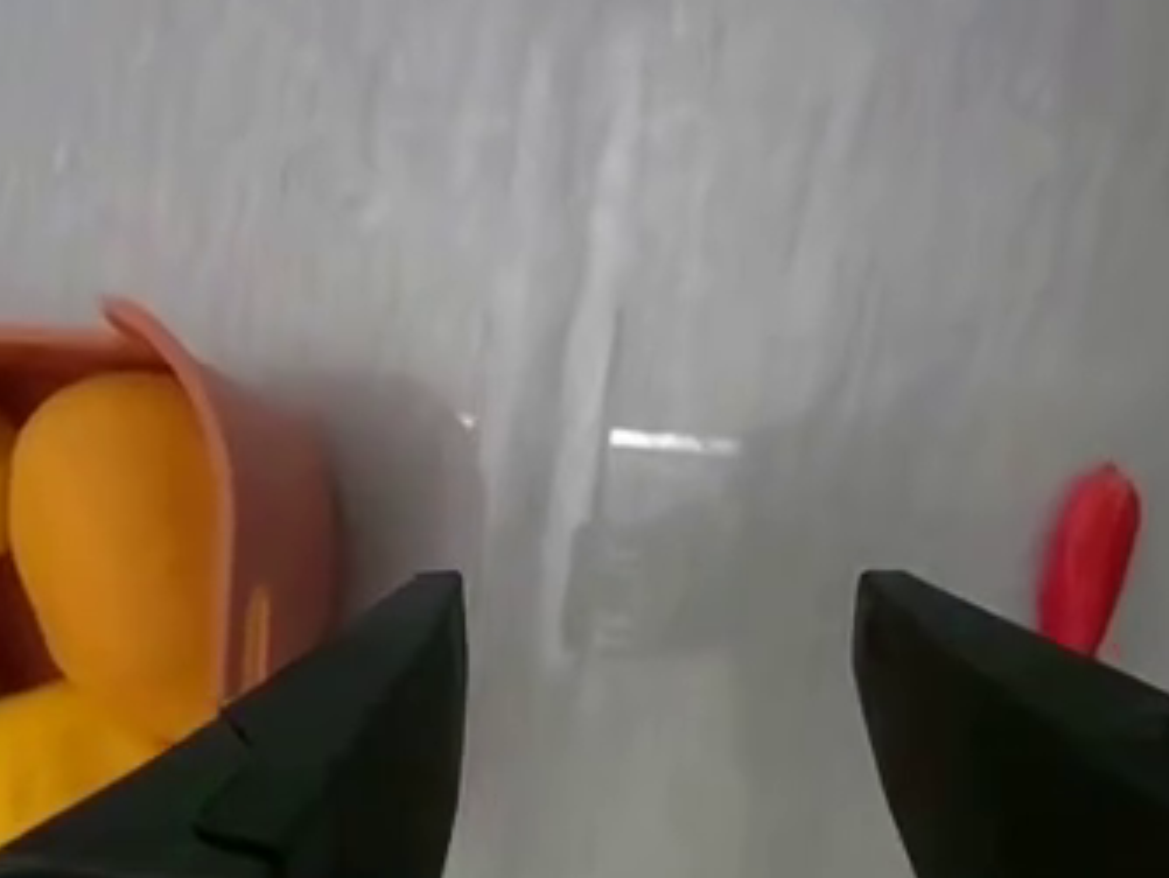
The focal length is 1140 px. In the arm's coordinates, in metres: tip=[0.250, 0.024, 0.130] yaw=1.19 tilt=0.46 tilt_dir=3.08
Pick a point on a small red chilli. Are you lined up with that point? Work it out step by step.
Small red chilli: at (1100, 515)
Where the gripper would land: (712, 590)
Error right in the picture ~ 0.075 m
Error up in the picture ~ 0.015 m
Picture right, in the arm's axes = (cos(yaw), sin(yaw)) = (cos(1.19), sin(1.19)) = (0.372, 0.928)
Picture up, in the arm's axes = (-sin(yaw), cos(yaw)) = (-0.928, 0.372)
Move = error right * picture right + error up * picture up = 0.075 * (0.372, 0.928) + 0.015 * (-0.928, 0.372) = (0.014, 0.075) m
Target = tip + move = (0.250, 0.024) + (0.014, 0.075) = (0.264, 0.099) m
Length of the move = sqrt(0.014**2 + 0.075**2) = 0.076 m
Lined up (within 0.02 m)? 0.076 >= 0.02, so no
